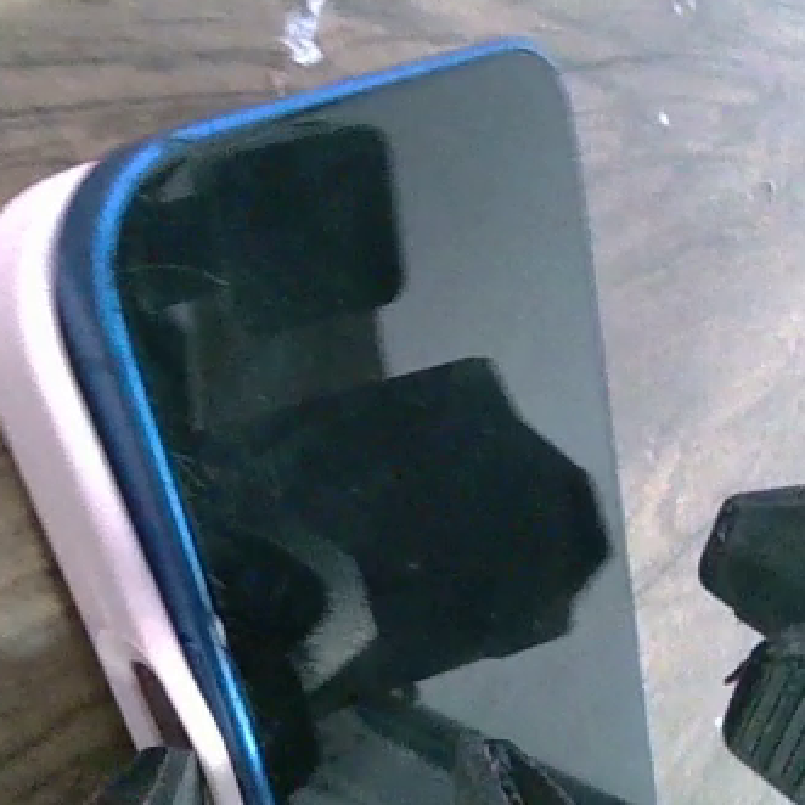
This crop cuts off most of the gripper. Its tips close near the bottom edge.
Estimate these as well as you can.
(1) Distance and direction, both horizontal and vertical, from the gripper's aim to the blue phone at 322,300 (m)?
Solution: left 0.001, up 0.047
(2) How much more forward travel do the fingers need to be level with the blue phone at 322,300 (m)? Digits only.
Solution: 0.015
